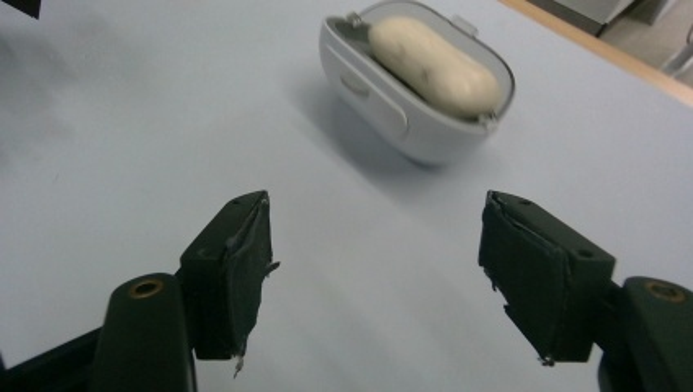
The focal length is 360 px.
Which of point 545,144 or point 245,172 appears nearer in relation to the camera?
point 245,172

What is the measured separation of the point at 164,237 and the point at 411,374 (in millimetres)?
155

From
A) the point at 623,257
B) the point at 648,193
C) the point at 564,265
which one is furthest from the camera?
the point at 648,193

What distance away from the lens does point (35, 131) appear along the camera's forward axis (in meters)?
0.244

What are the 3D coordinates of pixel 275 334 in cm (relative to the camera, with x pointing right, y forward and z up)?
(-3.6, 18.1, -7.1)

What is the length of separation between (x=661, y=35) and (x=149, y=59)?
5.255ft

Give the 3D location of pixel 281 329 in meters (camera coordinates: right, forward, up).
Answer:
(-0.033, 0.182, -0.069)

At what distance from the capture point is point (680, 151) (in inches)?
10.05

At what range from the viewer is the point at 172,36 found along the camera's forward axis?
0.304 metres

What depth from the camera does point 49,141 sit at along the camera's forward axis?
0.788 ft

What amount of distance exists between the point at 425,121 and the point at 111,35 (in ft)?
0.934

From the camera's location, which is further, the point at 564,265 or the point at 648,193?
the point at 648,193

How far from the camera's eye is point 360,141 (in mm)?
250

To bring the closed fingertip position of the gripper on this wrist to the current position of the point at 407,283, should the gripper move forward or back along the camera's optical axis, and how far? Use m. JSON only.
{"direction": "forward", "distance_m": 0.085}

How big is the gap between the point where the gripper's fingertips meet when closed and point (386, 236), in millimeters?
102

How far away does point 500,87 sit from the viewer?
203 millimetres

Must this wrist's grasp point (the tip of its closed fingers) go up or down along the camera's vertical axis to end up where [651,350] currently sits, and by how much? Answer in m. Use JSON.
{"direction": "down", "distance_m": 0.017}

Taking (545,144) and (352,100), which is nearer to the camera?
(352,100)

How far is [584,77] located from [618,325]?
300 mm

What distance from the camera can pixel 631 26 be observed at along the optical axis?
1228 mm

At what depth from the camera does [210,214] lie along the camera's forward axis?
0.707ft

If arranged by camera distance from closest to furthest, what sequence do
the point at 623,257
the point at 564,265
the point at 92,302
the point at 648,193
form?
the point at 564,265 → the point at 92,302 → the point at 623,257 → the point at 648,193

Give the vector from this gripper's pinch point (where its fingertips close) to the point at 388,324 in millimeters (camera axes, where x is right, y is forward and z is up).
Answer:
(13, 73, -61)

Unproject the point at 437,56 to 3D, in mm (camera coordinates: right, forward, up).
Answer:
(52, 201, 79)

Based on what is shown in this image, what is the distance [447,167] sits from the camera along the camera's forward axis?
240 mm

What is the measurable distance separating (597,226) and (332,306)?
172 millimetres

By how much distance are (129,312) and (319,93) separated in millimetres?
234
